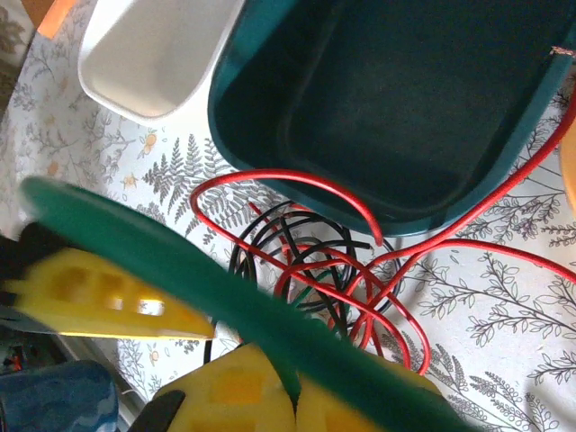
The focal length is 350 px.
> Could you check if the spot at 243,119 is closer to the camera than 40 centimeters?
yes
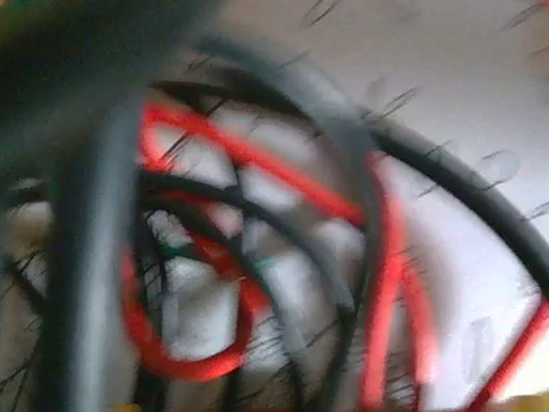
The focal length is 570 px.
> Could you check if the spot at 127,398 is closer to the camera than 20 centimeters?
yes
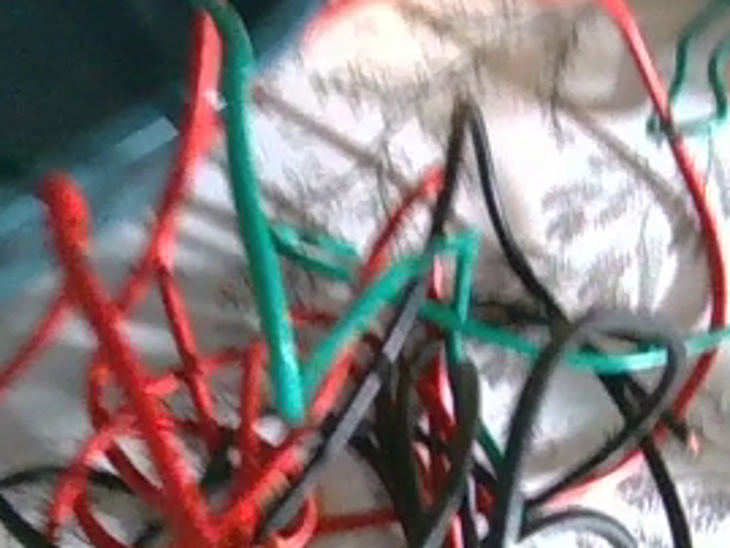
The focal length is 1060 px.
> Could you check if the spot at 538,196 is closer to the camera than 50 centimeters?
yes
